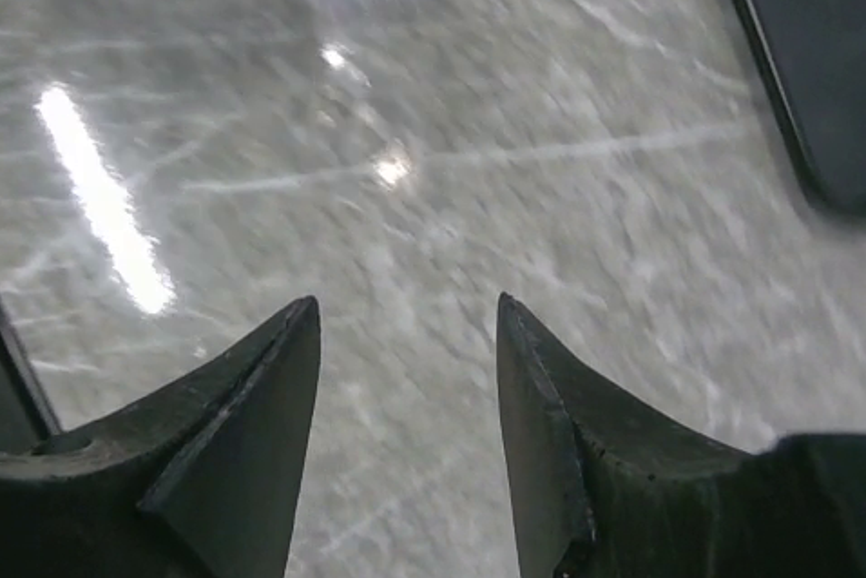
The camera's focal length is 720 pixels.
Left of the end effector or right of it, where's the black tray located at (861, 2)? right
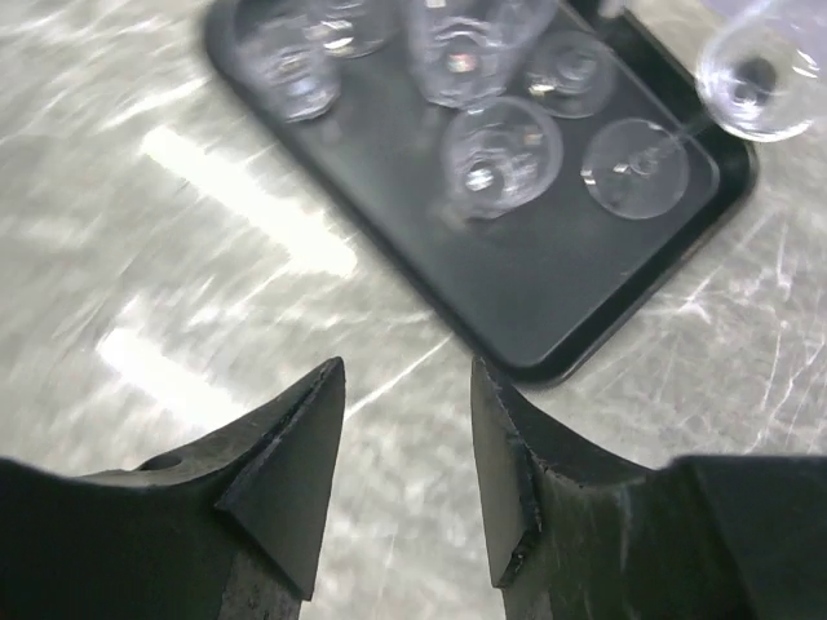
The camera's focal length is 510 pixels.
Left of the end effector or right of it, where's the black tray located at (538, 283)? right
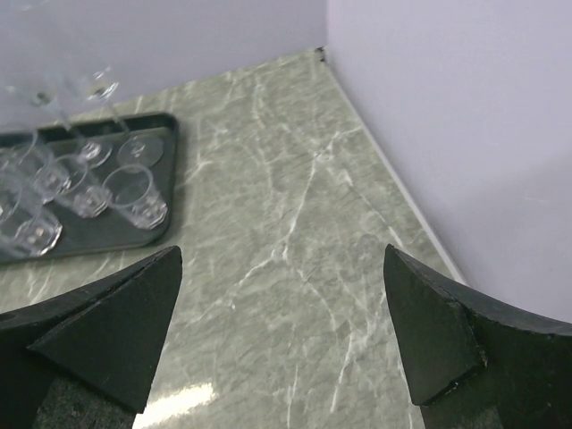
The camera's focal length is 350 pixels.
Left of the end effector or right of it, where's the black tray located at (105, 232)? left
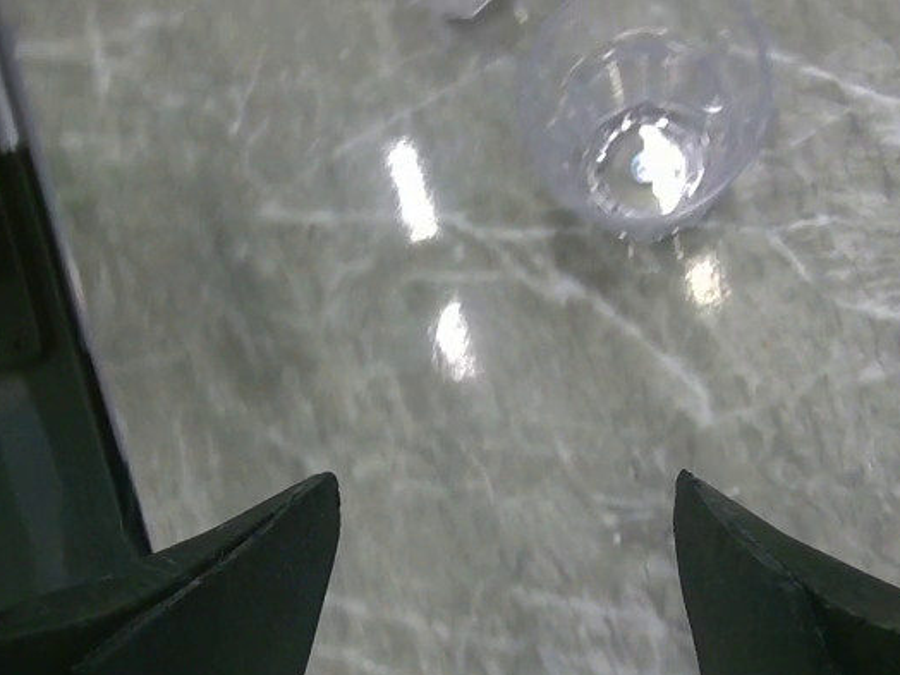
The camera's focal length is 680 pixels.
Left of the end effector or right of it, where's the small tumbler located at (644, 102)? right
